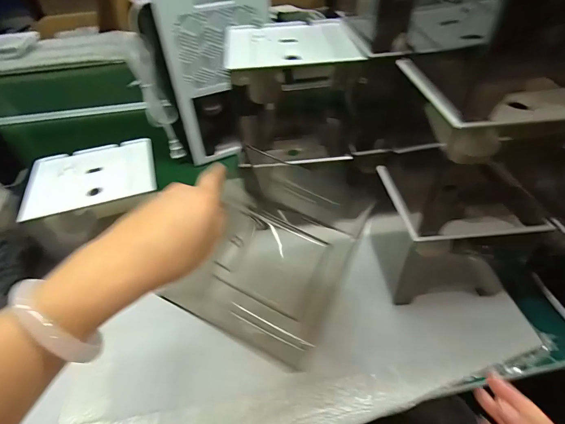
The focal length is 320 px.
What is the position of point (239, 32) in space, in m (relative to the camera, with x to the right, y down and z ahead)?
(-0.059, -0.249, 0.448)

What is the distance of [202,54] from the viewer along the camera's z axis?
0.591 metres

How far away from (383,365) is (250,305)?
0.181 m

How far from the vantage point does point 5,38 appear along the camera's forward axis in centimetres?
140.1

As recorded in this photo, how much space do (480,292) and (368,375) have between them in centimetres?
20.7

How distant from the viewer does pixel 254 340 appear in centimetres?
39.9

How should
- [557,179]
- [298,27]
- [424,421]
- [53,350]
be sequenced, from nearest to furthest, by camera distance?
1. [53,350]
2. [298,27]
3. [557,179]
4. [424,421]

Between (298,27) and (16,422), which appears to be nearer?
(16,422)

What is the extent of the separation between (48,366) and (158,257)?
0.296 feet

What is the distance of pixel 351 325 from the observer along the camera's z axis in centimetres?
45.0

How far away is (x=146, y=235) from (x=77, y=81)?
1.724 metres

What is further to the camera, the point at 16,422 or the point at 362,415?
the point at 362,415

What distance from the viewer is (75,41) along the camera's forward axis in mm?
1559

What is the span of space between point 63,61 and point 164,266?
170.2 cm

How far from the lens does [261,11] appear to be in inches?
23.46

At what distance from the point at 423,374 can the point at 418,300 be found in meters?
0.103

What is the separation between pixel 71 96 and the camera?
1570mm

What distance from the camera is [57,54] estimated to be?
1444 millimetres

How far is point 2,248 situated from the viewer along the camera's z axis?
47.2cm

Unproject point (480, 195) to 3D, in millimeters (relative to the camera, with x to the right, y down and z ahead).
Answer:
(249, -21, 407)

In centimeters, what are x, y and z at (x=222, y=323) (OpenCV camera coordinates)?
(-7.4, 13.9, 40.2)

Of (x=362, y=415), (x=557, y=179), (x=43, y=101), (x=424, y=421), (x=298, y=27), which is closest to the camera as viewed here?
(x=362, y=415)

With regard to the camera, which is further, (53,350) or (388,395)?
(388,395)
